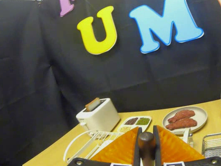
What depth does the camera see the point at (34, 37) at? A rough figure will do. approx. 41 inches
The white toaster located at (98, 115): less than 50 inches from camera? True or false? true
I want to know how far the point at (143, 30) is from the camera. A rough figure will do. approx. 27 inches
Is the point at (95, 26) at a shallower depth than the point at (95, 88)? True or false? true
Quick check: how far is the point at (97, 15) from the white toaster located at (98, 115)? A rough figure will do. approx. 28 inches
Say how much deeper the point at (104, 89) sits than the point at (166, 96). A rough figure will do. approx. 8 inches
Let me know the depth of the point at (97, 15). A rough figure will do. approx. 32 inches
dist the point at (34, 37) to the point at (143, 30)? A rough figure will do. approx. 37 inches
